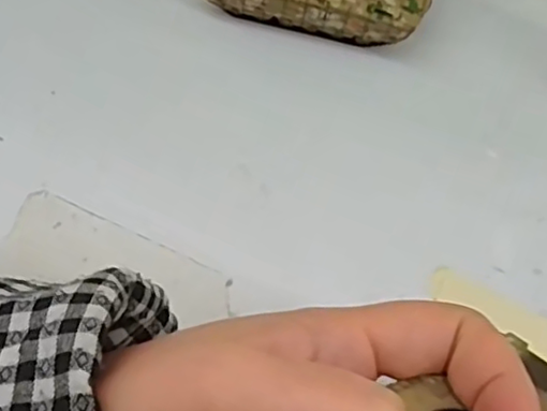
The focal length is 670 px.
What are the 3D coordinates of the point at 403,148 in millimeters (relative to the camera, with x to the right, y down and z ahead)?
(55, -24, 300)

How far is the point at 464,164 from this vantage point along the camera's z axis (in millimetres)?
298

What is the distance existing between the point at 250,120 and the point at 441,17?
10.5 centimetres

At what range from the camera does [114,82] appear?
0.966 feet

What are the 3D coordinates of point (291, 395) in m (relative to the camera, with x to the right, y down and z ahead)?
(0.003, 0.037, 0.128)

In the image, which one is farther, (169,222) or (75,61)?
(75,61)

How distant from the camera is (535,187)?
11.56 inches

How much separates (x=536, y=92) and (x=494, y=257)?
8.3cm

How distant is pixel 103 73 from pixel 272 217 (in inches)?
3.93

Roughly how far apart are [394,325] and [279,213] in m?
0.108

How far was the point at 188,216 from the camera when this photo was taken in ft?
0.888

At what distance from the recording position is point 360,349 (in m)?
0.175

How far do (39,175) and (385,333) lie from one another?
164 millimetres

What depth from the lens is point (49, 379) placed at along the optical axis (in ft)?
0.458

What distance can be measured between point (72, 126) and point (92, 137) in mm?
11

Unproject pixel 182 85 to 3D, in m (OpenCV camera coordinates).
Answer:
(-0.041, -0.052, 0.297)

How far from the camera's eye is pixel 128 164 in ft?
0.907

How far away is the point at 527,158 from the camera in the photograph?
0.985 feet

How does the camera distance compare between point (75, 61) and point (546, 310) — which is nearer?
point (546, 310)

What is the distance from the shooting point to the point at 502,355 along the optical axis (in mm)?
172
